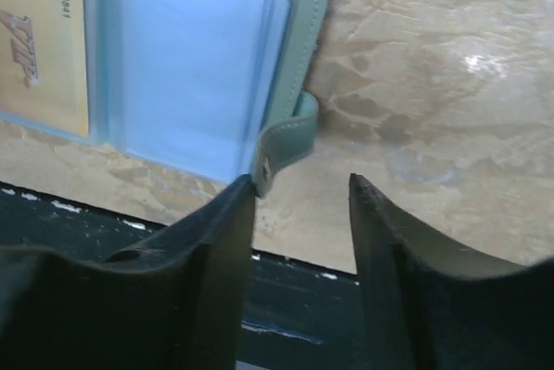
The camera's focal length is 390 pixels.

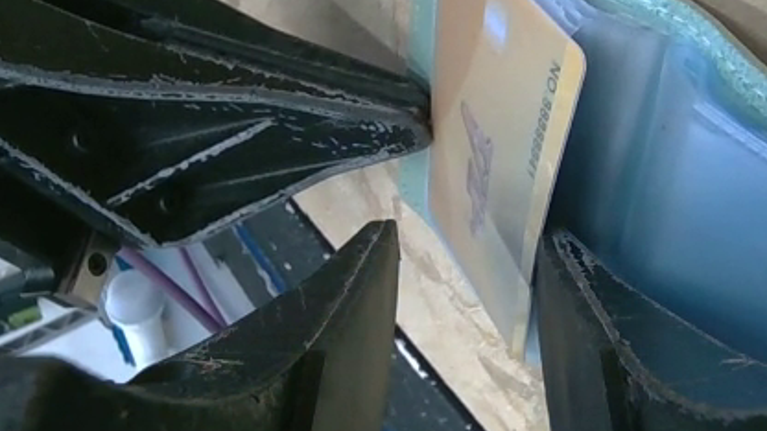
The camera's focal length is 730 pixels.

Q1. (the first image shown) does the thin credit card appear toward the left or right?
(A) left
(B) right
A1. A

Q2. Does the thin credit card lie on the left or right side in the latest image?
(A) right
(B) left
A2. A

